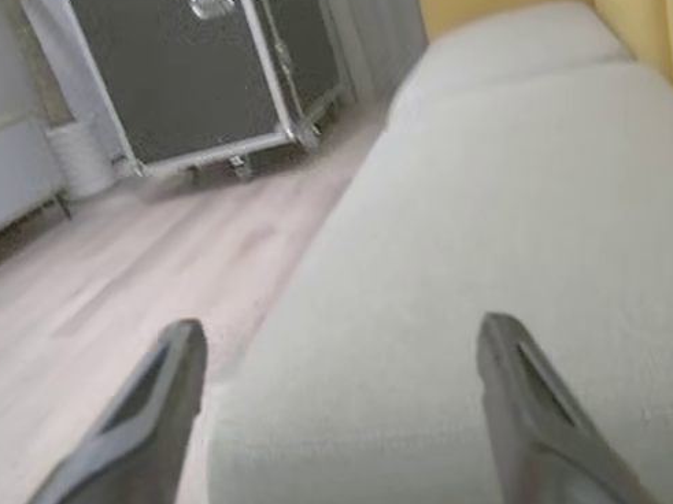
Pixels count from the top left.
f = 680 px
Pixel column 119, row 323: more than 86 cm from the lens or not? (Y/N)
Y
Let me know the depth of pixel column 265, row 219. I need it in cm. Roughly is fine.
Depth: 221 cm.
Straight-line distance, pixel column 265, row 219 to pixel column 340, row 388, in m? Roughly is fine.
Approximately 1.67 m.
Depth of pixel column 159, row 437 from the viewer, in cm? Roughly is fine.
It's 9 cm away.
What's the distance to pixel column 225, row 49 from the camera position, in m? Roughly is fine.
Somewhere near 2.50 m.
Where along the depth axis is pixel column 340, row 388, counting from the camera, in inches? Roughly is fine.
Estimated at 22 in.
